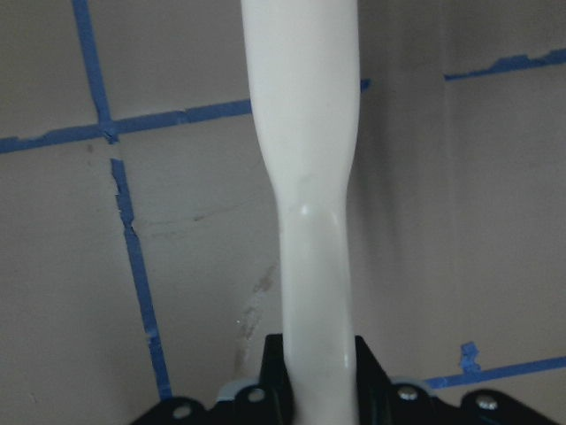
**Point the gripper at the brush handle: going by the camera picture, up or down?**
up

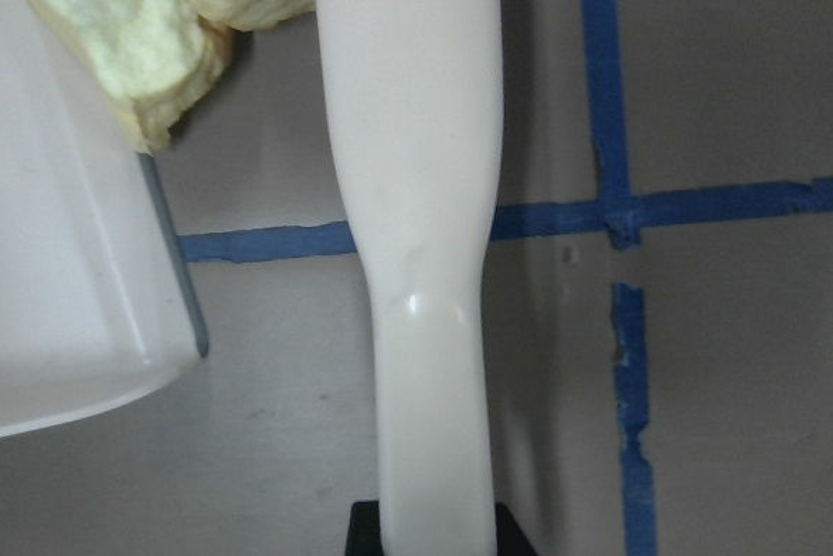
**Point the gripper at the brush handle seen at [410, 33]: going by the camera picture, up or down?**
up

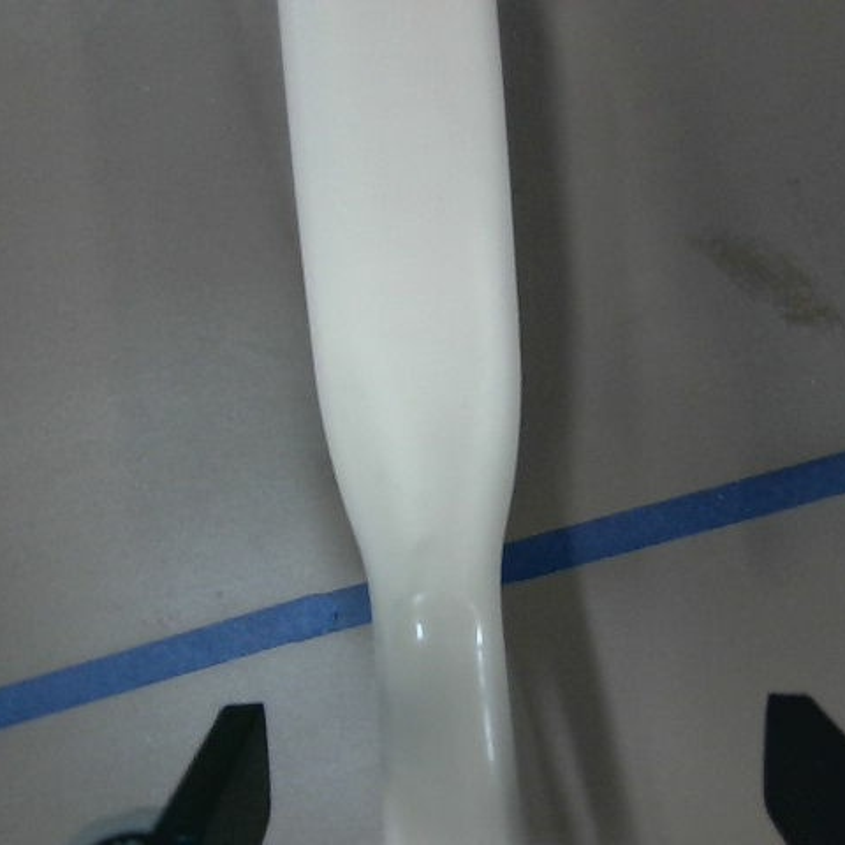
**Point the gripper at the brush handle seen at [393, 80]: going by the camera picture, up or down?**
up

